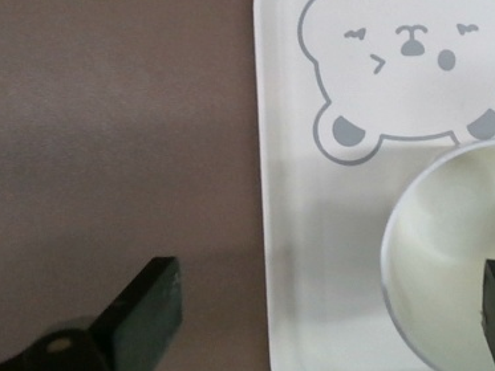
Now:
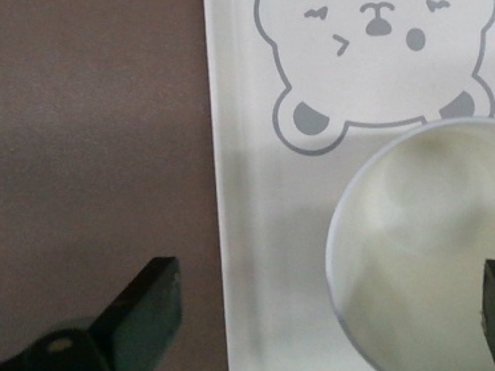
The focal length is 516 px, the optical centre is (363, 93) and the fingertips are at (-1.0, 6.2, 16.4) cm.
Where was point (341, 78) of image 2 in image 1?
[377, 95]
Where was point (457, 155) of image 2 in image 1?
[484, 168]
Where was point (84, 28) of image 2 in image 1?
[138, 43]
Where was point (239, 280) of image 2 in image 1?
[280, 279]
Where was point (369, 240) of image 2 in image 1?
[403, 245]
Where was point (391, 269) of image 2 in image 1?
[424, 271]
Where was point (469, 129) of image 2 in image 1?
out of view
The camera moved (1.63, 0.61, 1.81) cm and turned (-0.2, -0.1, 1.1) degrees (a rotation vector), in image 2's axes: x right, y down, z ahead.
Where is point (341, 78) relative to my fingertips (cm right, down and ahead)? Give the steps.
Same point in image 1: (377, 95)
Lens distortion: small
Without the rotation = (377, 95) rotated by (0.2, 0.1, -1.1) degrees = (378, 93)
Shift in x = 378 - 341 = 37 px
Pixels from centre = 378 - 363 = 15 px
Depth = (focal length * move right - pixels from centre * move ahead) / shift = (516 * 1.63 - 15 * 1.81) / 37 = (841.08 - 27.15) / 37 = 813.93 / 37 = 22.0 cm
Right of the camera = (x - centre x) * depth / focal length = (341 - 363) * 22.0 / 516 = -0.9 cm
Down from the camera = (y - centre y) * depth / focal length = (78 - 93) * 22.0 / 516 = -0.6 cm
Offset = (right, down, depth) - fingertips = (-0.9, -0.6, 22.0) - (-1.0, 6.2, 16.4) = (0.1, -6.8, 5.6) cm
Between the fingers? no
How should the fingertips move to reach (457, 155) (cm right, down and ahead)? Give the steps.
Same point in image 1: (484, 168)
Lens distortion: small
Without the rotation = (484, 168) rotated by (0.2, 0.1, -1.1) degrees = (486, 164)
Shift in x = 486 - 457 = 29 px
Pixels from centre = 486 - 363 = 123 px
Depth = (focal length * move right - pixels from centre * move ahead) / shift = (516 * 1.63 - 123 * 1.81) / 29 = (841.08 - 222.63) / 29 = 618.45 / 29 = 21.3 cm
Right of the camera = (x - centre x) * depth / focal length = (457 - 363) * 21.3 / 516 = 3.9 cm
Down from the camera = (y - centre y) * depth / focal length = (155 - 93) * 21.3 / 516 = 2.6 cm
Offset = (right, down, depth) - fingertips = (3.9, 2.6, 21.3) - (-1.0, 6.2, 16.4) = (4.9, -3.6, 4.9) cm
Between the fingers? no
